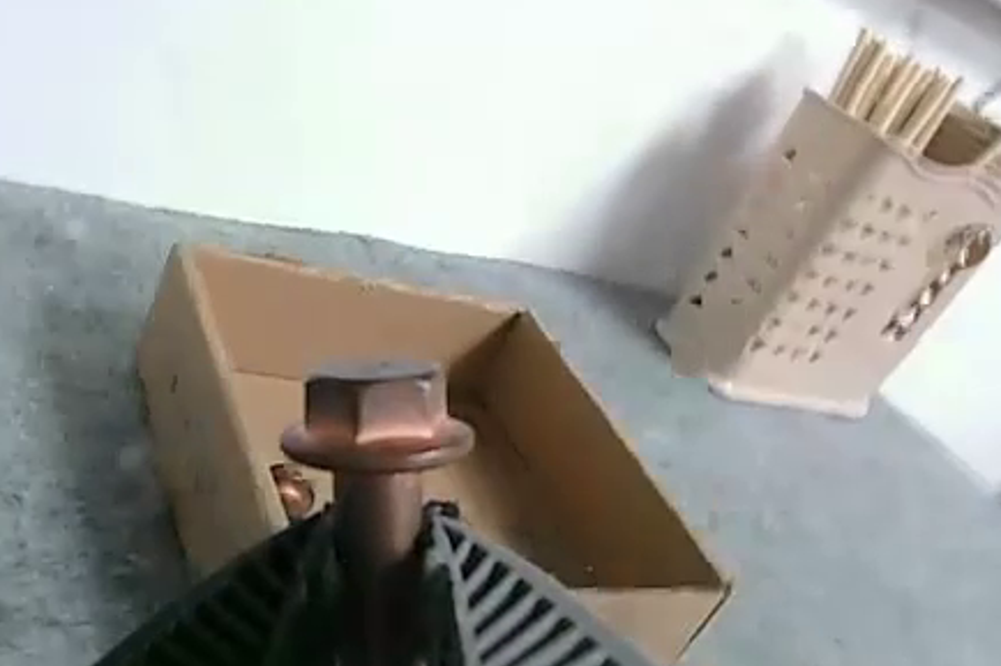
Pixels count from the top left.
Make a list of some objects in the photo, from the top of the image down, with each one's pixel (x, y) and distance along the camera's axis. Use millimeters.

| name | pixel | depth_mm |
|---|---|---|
| wooden chopstick | [902, 88] | 521 |
| wooden chopstick | [912, 116] | 526 |
| wooden chopstick | [930, 120] | 525 |
| brown cardboard box | [229, 342] | 384 |

